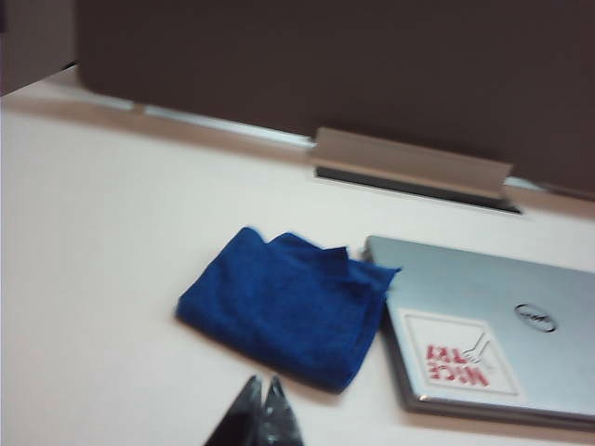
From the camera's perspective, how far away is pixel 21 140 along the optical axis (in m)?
0.559

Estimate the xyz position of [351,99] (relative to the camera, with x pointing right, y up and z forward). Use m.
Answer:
(0.081, 0.216, 0.733)

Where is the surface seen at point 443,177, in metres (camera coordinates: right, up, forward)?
(0.256, 0.087, 0.780)

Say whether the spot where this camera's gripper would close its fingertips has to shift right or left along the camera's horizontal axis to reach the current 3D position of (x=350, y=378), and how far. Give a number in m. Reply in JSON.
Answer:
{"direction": "right", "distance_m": 0.044}

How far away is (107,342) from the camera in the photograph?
0.316 meters

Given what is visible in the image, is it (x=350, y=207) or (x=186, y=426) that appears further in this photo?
(x=350, y=207)

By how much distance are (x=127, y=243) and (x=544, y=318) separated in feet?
1.407

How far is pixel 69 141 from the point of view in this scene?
1.930 feet

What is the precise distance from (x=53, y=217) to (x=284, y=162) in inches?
14.36

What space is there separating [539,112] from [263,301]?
2.130 ft

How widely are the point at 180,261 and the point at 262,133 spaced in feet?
1.435

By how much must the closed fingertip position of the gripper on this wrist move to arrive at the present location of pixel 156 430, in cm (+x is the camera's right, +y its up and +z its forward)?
(-8.4, -9.2, 17.2)

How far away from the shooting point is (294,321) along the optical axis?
0.363 metres

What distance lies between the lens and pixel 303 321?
36.6 centimetres

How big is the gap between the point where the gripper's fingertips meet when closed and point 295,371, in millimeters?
241

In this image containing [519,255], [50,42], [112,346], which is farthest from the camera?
[50,42]

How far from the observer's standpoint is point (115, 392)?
0.283 m

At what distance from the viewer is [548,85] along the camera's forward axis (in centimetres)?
72.7

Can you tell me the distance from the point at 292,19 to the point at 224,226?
37.2 cm

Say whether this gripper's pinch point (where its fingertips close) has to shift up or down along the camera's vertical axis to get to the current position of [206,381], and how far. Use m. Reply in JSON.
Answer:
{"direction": "down", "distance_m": 0.076}

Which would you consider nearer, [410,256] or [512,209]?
[410,256]

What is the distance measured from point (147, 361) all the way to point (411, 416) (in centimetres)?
20.0

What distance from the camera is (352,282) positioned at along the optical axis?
1.335 ft

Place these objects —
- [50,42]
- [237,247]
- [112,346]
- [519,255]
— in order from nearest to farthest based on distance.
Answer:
1. [112,346]
2. [237,247]
3. [519,255]
4. [50,42]

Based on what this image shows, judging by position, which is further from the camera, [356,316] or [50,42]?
[50,42]

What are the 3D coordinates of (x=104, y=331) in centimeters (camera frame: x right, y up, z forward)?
(-15.3, -8.2, 32.4)

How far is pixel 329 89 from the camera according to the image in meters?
0.723
